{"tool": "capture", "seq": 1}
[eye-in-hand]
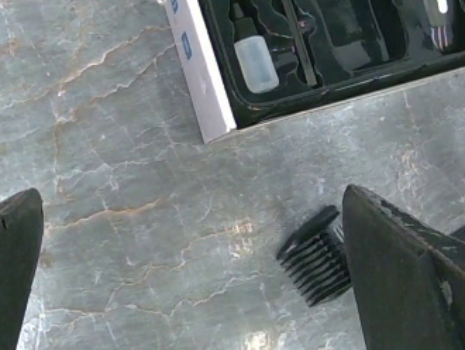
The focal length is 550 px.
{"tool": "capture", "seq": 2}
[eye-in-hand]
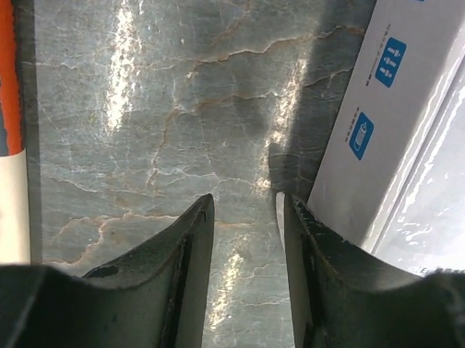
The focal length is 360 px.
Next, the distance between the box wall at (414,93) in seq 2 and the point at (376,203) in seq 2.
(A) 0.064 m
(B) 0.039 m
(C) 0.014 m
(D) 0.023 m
B
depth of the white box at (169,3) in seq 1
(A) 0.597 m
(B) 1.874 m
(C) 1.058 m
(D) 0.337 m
D
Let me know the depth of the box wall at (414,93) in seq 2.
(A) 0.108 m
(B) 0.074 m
A
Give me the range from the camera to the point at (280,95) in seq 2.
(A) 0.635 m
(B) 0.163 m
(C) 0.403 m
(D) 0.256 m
B
